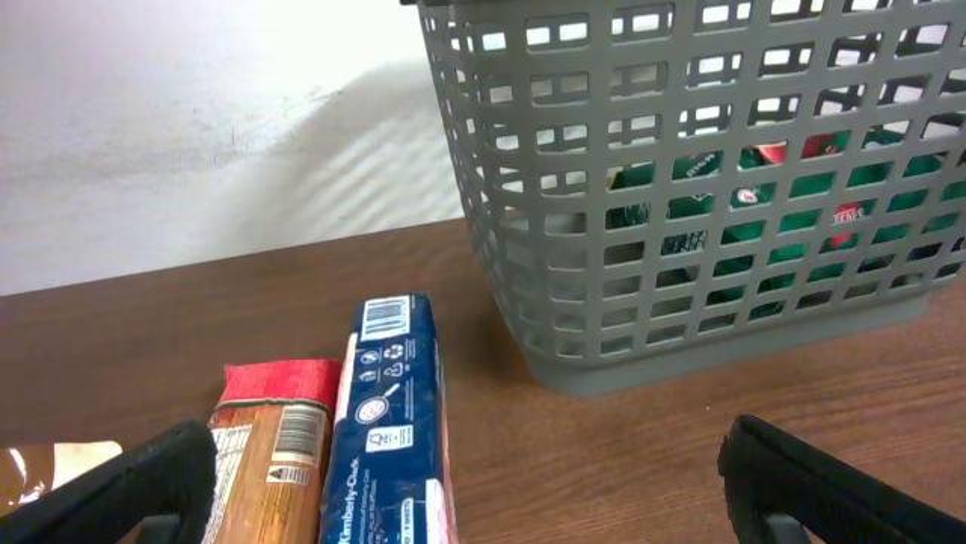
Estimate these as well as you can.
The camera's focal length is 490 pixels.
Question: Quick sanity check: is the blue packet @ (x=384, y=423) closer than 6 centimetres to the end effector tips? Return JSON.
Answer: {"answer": false}

